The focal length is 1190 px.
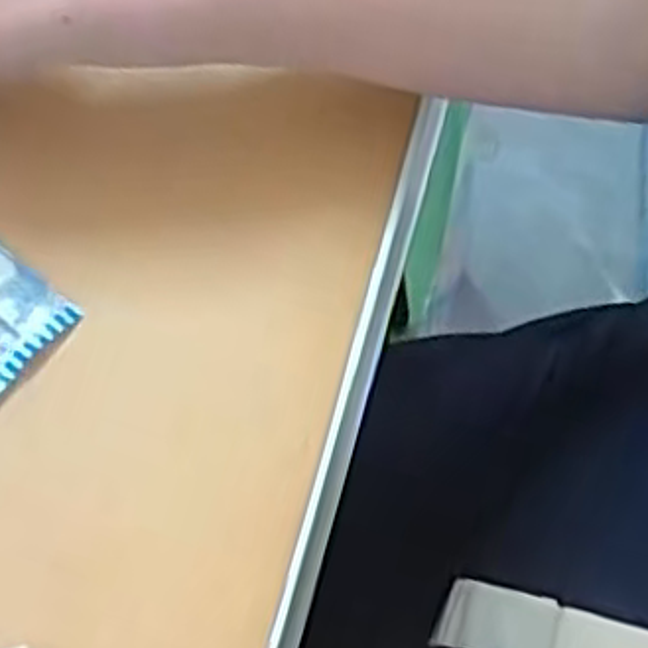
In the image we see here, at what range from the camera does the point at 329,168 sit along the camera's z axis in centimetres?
40.4

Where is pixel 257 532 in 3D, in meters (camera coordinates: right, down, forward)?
(-0.020, 0.063, 0.373)

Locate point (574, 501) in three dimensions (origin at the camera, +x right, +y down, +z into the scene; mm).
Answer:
(87, 61, 418)

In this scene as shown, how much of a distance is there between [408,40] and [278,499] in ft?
0.480

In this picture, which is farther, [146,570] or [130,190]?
[130,190]

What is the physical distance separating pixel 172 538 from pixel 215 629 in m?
0.029

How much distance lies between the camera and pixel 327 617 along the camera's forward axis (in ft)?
1.735

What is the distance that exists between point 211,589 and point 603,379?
20.5 cm

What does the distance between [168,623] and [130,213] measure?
134 mm

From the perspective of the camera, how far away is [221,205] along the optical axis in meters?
0.403

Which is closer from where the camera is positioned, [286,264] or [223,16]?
[223,16]

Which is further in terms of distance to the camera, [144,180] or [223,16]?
[144,180]

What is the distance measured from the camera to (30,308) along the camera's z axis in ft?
1.298

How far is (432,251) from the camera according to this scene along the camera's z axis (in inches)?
41.52

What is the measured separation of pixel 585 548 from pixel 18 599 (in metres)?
0.175

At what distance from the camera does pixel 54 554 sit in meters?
0.370

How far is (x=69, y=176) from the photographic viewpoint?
0.415 m

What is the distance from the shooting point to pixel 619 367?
499 mm

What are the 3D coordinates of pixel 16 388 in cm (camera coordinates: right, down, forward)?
(-9.7, 2.0, 38.8)

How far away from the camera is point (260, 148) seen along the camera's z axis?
0.406m

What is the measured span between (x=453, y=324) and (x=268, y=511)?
71.8 cm
